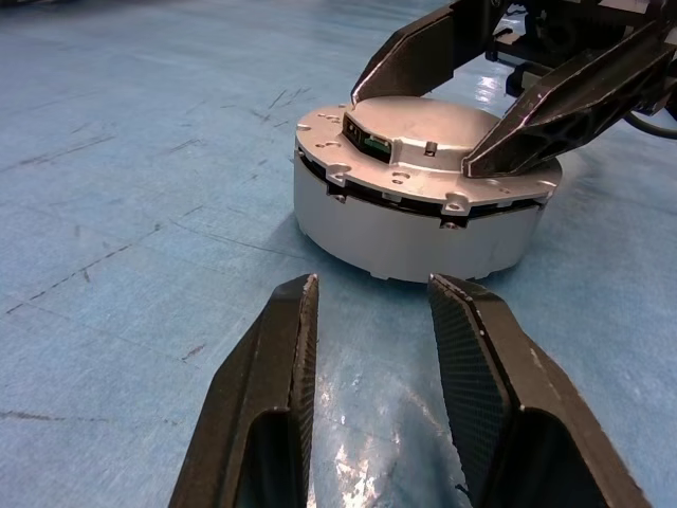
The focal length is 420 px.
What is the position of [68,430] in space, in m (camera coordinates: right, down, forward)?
(-0.065, 0.041, 0.098)

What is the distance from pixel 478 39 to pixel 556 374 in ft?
0.521

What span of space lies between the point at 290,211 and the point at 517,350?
129 mm

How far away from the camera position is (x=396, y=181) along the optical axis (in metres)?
0.118

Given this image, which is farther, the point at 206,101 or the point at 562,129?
the point at 206,101

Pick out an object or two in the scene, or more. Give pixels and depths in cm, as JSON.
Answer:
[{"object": "motor housing", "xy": [412, 238], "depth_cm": 11.9}]

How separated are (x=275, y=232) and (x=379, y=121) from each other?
0.059 m

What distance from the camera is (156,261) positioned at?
14.6 centimetres

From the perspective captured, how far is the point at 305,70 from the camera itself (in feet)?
1.126

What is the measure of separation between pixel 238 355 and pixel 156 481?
0.047 m

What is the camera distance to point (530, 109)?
0.377 feet

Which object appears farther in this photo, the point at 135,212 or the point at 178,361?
the point at 135,212

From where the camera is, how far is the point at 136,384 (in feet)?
0.356

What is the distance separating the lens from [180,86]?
29.1cm

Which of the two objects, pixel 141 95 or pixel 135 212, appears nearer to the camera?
pixel 135 212

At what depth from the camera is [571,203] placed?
20.1cm

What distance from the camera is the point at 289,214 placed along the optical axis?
17.7 centimetres

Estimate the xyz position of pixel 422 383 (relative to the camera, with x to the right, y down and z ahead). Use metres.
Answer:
(0.023, 0.035, 0.116)
